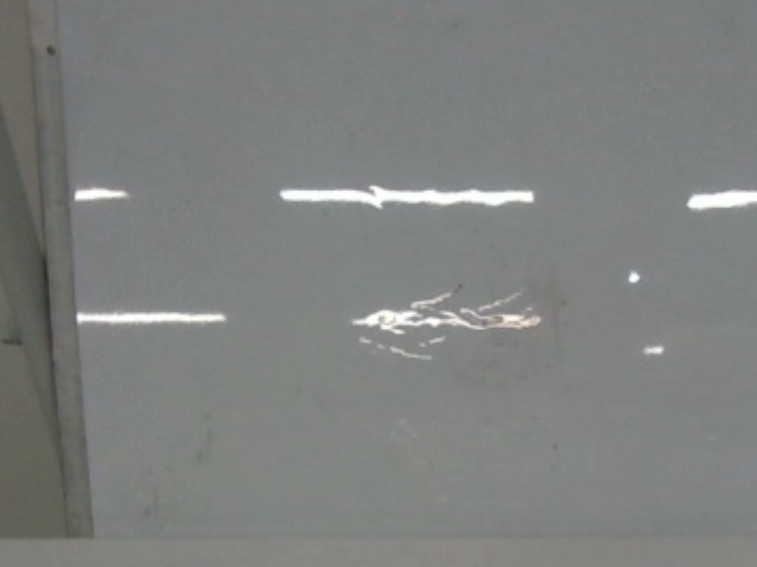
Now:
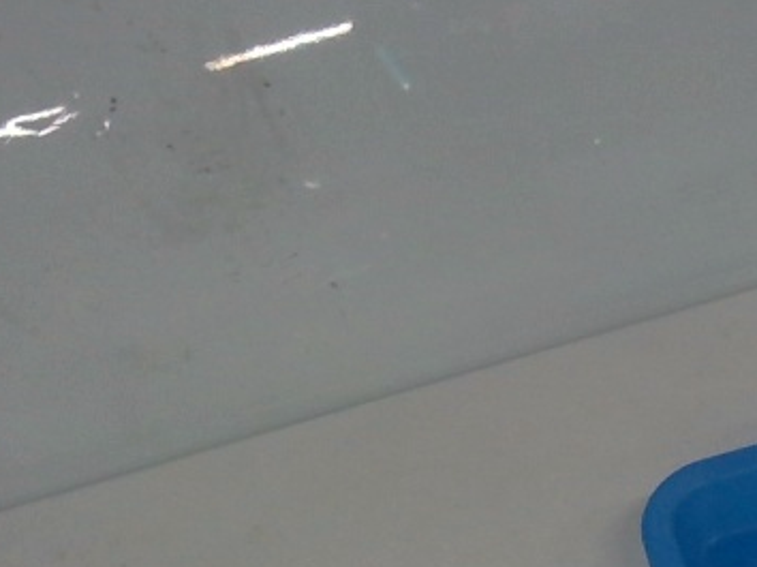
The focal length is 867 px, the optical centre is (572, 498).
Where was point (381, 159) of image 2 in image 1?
[620, 370]
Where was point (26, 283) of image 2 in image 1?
[344, 383]
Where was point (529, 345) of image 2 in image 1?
[678, 531]
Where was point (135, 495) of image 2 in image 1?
[356, 555]
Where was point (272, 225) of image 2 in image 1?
[528, 393]
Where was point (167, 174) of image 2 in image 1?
[473, 340]
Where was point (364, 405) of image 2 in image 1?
[545, 539]
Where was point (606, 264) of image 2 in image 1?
[752, 487]
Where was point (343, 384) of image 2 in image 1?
[532, 521]
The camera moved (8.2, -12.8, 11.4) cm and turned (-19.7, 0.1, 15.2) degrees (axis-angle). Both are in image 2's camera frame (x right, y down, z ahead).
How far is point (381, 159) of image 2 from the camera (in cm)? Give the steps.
In image 1: (620, 370)
Lens distortion: small
Without the rotation = (620, 370) rotated by (19.7, -0.1, -15.2) degrees = (542, 29)
Disparity in x = 542 - 381 = 161 px
Pixels from centre = 542 - 572 = -30 px
Depth = (focal length * move right - pixels from centre * move ahead) / disparity = (867 * 8.2 - (-30) * 11.4) / 161 = (7109.4 - (-342)) / 161 = 7451.4 / 161 = 46.3 cm
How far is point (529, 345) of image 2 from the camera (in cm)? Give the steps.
In image 1: (678, 531)
Lens distortion: small
Without the rotation = (678, 531) rotated by (19.7, -0.1, -15.2) degrees = (646, 197)
Disparity in y = 197 - 345 = -148 px
Pixels from centre = 197 - 498 = -301 px
Depth = (focal length * move down - pixels from centre * move ahead) / disparity = (867 * (-12.8) - (-301) * 11.4) / (-148) = (-11097.6 - (-3431.4)) / (-148) = -7666.2 / (-148) = 51.8 cm
